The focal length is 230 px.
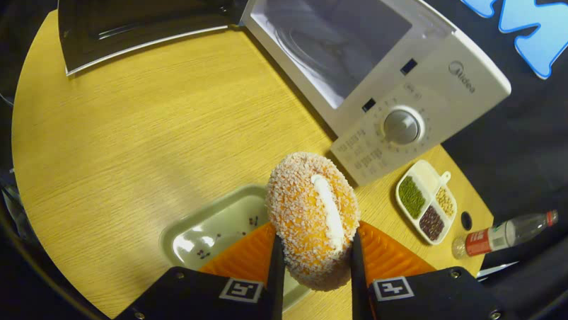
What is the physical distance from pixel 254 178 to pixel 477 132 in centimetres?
56.9

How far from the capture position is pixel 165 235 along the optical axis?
0.651 feet

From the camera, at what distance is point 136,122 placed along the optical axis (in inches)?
9.31

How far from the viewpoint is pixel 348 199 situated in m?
0.132

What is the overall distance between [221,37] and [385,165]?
1.216 ft

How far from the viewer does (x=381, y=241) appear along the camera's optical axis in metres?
0.113

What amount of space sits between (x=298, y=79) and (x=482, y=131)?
506mm

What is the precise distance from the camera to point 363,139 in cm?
24.8

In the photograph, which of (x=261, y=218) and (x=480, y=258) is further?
(x=480, y=258)

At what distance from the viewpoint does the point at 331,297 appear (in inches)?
8.82

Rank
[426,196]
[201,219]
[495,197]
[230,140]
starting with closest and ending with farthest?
1. [201,219]
2. [230,140]
3. [426,196]
4. [495,197]

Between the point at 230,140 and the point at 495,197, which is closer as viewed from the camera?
the point at 230,140

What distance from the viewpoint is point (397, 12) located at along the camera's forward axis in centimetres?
16.2

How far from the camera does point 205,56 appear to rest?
0.318 m

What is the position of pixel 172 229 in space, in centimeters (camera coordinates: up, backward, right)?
(-8.4, -20.4, -11.5)

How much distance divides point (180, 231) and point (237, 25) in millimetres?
394

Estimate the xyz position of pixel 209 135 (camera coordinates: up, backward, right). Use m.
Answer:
(0.032, -0.269, -0.094)
